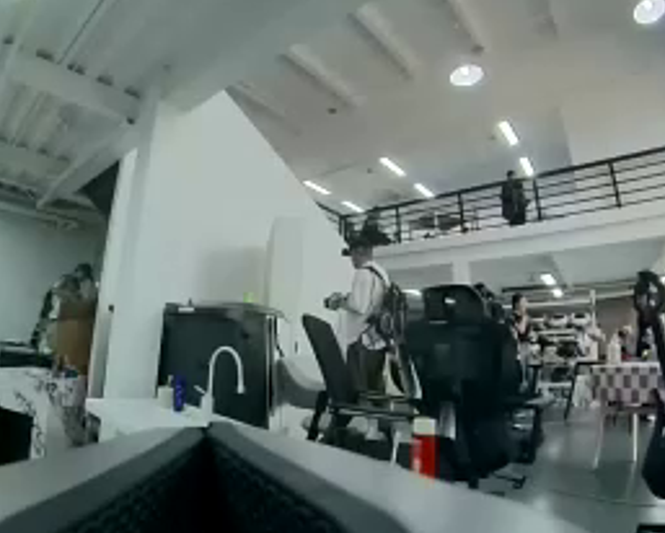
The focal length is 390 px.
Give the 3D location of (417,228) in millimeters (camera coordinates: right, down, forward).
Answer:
(1615, -689, 7569)

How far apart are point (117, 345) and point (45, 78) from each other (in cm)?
185.1

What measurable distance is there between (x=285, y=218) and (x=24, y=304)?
3704mm

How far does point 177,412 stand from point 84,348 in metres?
1.535

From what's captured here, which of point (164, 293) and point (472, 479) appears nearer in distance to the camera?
point (472, 479)

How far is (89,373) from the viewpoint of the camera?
8.471ft

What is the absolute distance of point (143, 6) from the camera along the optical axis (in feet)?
5.483

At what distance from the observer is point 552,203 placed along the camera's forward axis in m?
6.280

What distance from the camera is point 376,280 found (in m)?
3.299

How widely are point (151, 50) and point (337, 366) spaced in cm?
212.5

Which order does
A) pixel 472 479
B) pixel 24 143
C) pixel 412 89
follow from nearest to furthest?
1. pixel 472 479
2. pixel 24 143
3. pixel 412 89

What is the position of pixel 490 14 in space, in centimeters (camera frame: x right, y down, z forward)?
(263.1, -372.5, 543.9)

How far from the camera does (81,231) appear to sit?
465.7cm

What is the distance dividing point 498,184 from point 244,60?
574.8cm

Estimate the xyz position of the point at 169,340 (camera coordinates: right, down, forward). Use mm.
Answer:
(-922, 447, 2109)

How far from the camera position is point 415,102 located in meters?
7.172

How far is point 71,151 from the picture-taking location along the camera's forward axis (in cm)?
321.8

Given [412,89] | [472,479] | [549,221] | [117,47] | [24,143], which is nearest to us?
[472,479]

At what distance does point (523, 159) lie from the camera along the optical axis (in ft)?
21.923

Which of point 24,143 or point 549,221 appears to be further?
point 549,221

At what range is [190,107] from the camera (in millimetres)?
2297

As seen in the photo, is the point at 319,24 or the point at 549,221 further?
the point at 549,221

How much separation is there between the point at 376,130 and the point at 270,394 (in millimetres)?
6442
